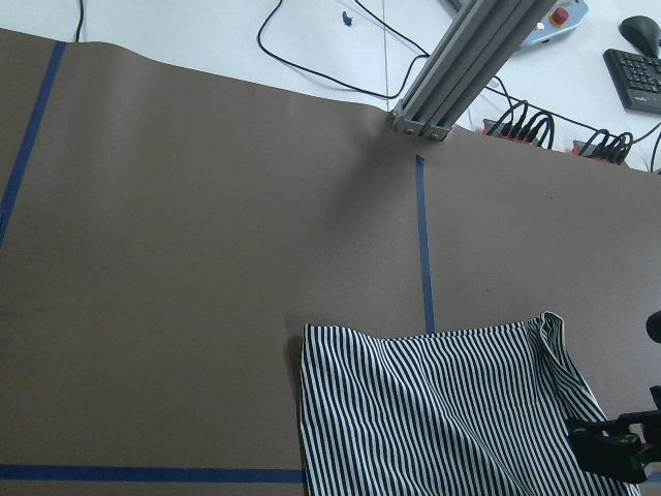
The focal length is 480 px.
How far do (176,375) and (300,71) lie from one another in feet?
1.60

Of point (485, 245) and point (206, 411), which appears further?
point (485, 245)

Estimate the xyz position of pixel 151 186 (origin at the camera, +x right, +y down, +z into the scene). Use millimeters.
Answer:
(-171, -61, 459)

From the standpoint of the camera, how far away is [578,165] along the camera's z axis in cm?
64.6

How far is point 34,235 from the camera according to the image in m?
0.41

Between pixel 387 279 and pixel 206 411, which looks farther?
pixel 387 279

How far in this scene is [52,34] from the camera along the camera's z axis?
610 mm

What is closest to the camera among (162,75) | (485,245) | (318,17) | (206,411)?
(206,411)

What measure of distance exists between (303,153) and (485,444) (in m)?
0.34

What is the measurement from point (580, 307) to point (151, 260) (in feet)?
1.54

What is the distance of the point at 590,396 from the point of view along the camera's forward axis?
482 mm

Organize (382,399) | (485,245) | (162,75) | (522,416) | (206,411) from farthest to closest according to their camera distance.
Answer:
(485,245)
(162,75)
(522,416)
(382,399)
(206,411)

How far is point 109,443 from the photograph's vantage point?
0.37 m

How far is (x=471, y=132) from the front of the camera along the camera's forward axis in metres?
0.61

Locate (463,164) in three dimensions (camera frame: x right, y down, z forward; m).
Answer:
(0.161, -0.105, 0.585)

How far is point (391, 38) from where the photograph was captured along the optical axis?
0.80m

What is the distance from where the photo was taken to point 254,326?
1.423 feet

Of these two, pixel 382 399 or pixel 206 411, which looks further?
pixel 382 399

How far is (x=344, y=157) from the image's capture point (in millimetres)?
538

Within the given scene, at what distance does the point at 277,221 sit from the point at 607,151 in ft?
1.90

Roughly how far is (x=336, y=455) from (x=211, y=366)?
13.0cm

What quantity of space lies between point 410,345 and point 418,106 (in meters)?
0.26

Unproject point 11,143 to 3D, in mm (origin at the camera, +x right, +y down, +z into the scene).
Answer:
(-291, -98, 435)
